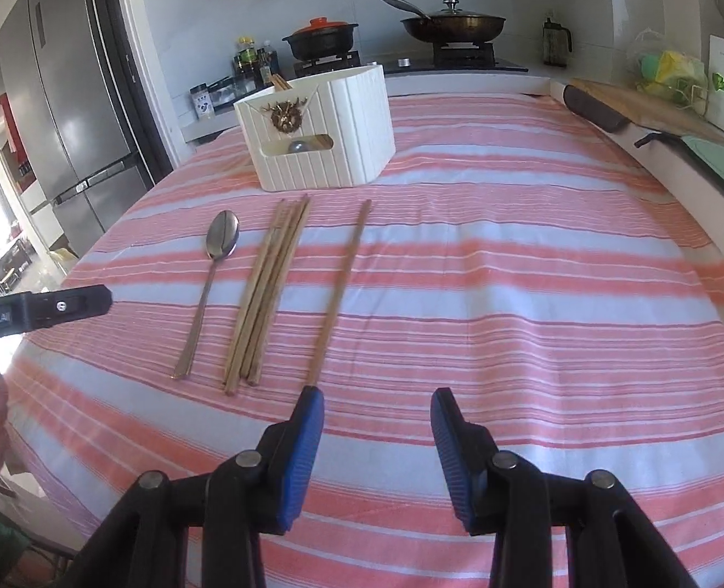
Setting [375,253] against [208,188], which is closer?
[375,253]

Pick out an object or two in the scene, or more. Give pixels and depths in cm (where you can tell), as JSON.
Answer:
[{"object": "fridge", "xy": [69, 107]}, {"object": "cutting board", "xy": [650, 112]}, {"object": "spoon", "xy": [222, 241], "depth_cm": 31.2}, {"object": "holder", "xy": [321, 140], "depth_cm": 33.7}]

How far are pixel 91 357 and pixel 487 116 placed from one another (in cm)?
66.3

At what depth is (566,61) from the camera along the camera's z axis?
81.7 cm

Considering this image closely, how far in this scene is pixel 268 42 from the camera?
3.472ft

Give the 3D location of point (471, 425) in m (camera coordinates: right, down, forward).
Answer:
(0.032, 0.038, 0.088)

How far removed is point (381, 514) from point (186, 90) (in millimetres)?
1173

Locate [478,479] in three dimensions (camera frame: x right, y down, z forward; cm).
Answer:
(2.7, 4.4, 6.8)

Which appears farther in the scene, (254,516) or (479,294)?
(479,294)

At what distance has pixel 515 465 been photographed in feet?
0.230

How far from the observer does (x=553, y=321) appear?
18.6cm

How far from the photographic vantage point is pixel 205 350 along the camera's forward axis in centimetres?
22.3

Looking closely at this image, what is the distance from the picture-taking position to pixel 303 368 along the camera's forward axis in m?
0.196

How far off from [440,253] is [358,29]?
1.273 meters

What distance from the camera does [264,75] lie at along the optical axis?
1095 millimetres

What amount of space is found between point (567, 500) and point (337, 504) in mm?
106

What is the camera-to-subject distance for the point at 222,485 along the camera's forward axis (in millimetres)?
65
